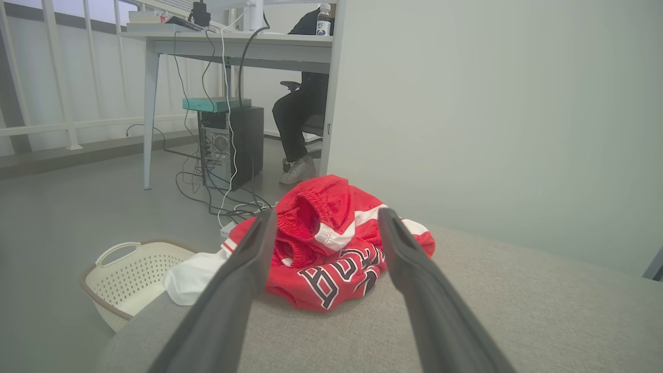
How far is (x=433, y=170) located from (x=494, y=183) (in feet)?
0.546

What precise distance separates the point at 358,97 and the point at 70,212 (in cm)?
140.6

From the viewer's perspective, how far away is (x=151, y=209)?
4.079ft

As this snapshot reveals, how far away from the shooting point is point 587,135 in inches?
23.64

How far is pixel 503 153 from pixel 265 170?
1.624 metres

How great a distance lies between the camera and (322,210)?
0.997 feet

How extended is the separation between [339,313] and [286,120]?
1.524m

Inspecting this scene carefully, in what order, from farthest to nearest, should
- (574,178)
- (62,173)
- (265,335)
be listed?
(62,173), (574,178), (265,335)

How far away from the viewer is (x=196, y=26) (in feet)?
3.256

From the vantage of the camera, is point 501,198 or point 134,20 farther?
point 134,20

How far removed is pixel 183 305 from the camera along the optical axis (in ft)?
0.910

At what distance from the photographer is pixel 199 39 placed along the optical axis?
94.5 centimetres

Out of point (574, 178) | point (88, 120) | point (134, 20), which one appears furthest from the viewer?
point (88, 120)

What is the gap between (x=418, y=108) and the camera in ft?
2.359

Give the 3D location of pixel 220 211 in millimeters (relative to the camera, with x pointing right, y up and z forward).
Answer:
(-560, -72, 1283)

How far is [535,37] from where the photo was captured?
57.9 centimetres

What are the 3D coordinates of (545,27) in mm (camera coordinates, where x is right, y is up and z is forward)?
(500, 396, 566)

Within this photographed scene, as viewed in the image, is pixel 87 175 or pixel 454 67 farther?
pixel 87 175

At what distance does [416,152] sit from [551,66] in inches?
14.65

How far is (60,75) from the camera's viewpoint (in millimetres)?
1512

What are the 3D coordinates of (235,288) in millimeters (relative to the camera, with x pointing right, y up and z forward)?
(-27, -25, 70)

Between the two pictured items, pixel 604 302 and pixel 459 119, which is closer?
pixel 604 302

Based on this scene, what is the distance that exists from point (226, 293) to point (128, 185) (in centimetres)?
180.5
